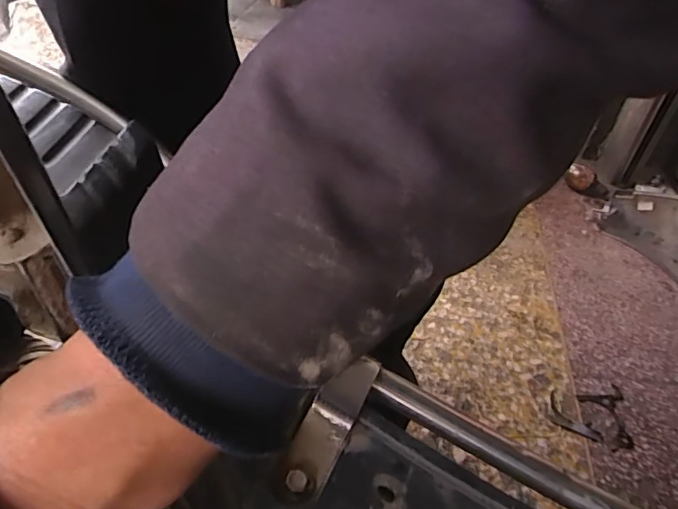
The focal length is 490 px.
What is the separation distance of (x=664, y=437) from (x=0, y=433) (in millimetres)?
772

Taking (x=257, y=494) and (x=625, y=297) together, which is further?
(x=625, y=297)

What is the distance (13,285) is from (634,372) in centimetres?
79.4

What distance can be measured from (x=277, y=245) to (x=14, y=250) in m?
0.122

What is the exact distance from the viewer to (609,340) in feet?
2.454

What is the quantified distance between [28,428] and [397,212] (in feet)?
0.320

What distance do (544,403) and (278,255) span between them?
65.7 cm

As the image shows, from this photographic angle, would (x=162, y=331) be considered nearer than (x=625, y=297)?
Yes

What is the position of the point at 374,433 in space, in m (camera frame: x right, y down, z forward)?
(0.019, 0.097, 0.269)

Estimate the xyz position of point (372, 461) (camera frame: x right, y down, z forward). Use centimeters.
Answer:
(1.8, 10.9, 25.9)

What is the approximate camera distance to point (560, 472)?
28.3cm

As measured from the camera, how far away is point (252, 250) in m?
0.113

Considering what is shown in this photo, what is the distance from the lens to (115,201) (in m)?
0.264

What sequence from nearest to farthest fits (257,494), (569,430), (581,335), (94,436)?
(94,436) → (257,494) → (569,430) → (581,335)

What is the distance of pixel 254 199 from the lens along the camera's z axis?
0.115 metres

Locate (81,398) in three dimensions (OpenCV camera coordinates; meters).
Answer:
(-0.058, 0.032, 0.111)

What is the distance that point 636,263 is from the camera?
865mm

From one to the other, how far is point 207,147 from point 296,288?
0.145 ft

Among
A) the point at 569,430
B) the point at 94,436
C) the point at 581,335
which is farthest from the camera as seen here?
the point at 581,335

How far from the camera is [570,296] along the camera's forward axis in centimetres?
81.8

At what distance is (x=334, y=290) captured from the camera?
118 mm

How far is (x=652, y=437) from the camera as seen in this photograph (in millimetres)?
645

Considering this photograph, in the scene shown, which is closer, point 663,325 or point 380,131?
point 380,131
